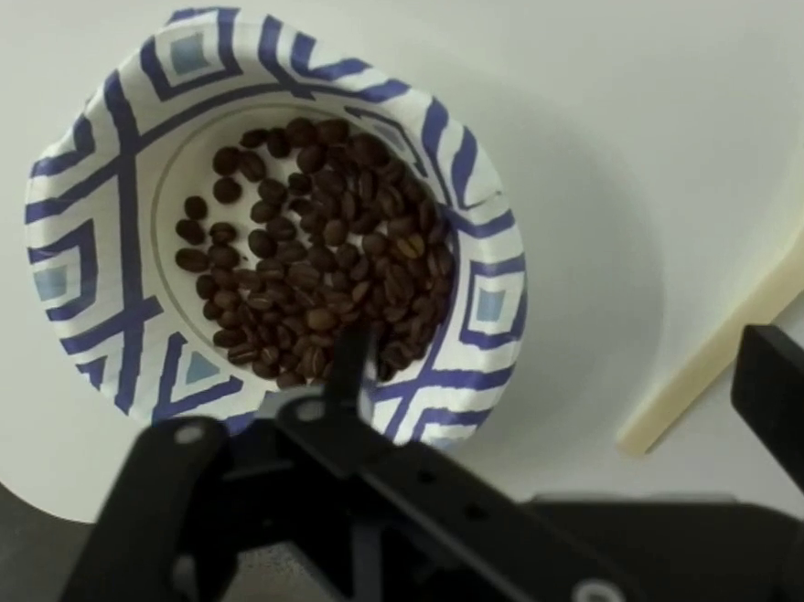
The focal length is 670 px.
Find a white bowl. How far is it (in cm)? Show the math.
Position in the image: (101, 242)
Edge pixels: (26, 201), (522, 243)
Span in pixels = sqrt((522 - 26)^2 + (243 - 201)^2) = 498 px
Real span: about 14.0 cm
Distance = focal length * real span / span in pixels = 670 * 14.0 / 498 = 18.8 cm
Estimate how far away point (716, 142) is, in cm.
19.0
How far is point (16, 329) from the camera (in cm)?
25.8
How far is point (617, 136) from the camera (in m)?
0.19
